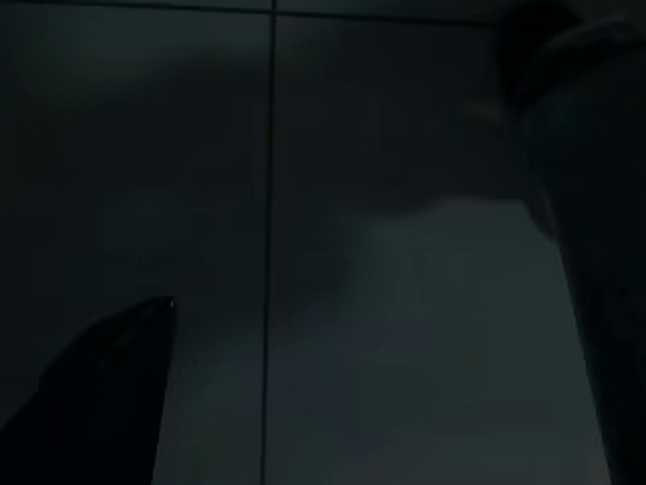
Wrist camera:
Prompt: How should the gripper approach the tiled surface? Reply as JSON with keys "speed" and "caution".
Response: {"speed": "slow", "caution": "the view is very dark, so add light and avoid hitting the hard surface"}

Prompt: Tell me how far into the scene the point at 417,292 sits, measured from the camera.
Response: roughly 57.9 cm

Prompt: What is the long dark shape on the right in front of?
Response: A tiled surface

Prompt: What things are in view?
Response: A dark tiled surface with thin seams, a pointed black shape at the lower left, and a long dark shape on the right.

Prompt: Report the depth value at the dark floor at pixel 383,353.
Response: roughly 59.8 cm

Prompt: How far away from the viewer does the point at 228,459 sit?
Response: roughly 64.2 cm

